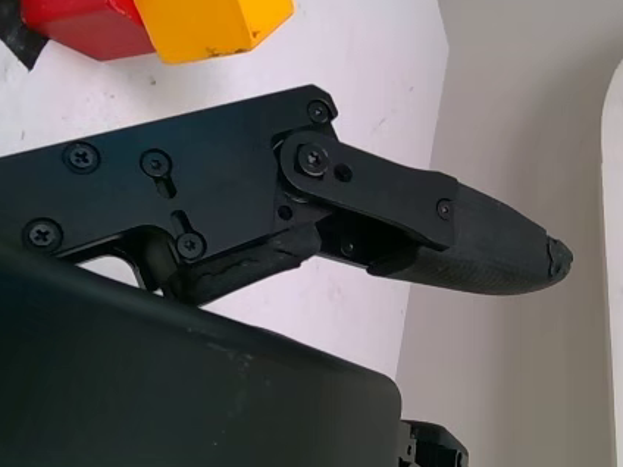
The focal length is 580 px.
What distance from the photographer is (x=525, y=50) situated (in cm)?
99.3

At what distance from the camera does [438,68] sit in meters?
0.99

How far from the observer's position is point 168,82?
34.4cm

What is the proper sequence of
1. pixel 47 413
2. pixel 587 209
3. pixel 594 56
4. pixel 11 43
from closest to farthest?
pixel 47 413
pixel 11 43
pixel 587 209
pixel 594 56

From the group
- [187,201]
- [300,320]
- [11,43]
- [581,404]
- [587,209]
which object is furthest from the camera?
[587,209]

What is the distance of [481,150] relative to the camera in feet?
2.98

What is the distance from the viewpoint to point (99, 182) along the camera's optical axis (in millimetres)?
76

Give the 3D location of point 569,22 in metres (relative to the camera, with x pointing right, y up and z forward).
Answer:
(0.457, 0.374, 0.987)

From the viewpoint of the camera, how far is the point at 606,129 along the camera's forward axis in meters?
0.69

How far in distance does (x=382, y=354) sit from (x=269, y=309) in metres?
0.29

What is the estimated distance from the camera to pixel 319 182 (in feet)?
0.29

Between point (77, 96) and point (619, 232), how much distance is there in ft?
1.82

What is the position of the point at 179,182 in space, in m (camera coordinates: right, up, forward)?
(-0.018, 0.007, 0.081)

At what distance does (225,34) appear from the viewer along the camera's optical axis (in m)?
0.24

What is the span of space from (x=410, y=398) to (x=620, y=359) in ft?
0.87

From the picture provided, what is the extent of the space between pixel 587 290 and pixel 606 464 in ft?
0.70

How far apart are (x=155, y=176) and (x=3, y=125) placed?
0.20 meters

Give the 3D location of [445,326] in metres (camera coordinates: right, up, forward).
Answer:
(0.179, -0.124, 0.757)

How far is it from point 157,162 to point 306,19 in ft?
1.54

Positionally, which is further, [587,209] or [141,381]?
[587,209]

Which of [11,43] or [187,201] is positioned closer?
[187,201]

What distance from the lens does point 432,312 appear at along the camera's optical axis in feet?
2.54
